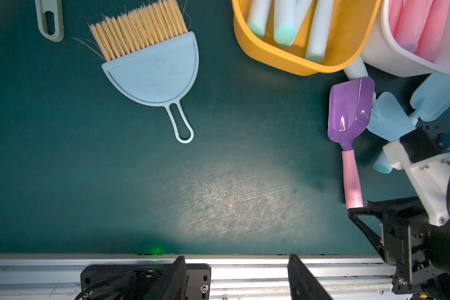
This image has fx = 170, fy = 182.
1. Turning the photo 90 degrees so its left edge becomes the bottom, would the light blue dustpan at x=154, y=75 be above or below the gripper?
Below
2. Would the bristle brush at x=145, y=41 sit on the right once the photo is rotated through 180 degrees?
Yes
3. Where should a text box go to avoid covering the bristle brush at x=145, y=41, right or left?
Right
